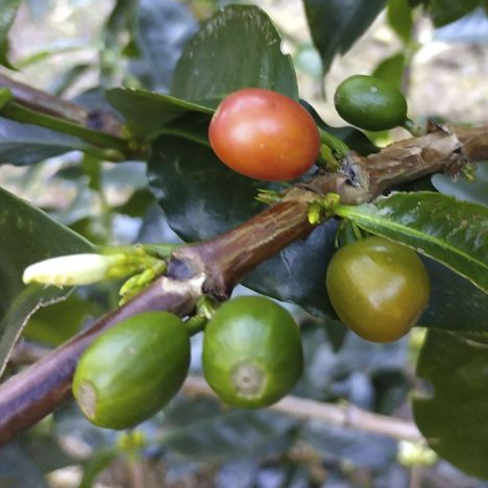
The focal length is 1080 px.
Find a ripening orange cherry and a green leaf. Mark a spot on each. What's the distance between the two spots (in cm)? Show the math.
Ripening orange cherry: pixel (264, 135), depth ≈ 13.3 cm
Green leaf: pixel (467, 246), depth ≈ 13.2 cm
Offset in the image plane ≈ 2.8 cm
Depth offset = 13.3 - 13.2 = 0.1 cm
Total distance = √(offset in the image plane² + depth offset²) = √(2.8² + 0.1²) = 2.8 cm
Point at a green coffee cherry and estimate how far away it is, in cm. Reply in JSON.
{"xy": [132, 370], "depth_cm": 12.0}
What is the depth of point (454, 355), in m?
0.178
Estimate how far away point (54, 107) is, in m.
0.187
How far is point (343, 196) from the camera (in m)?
0.140
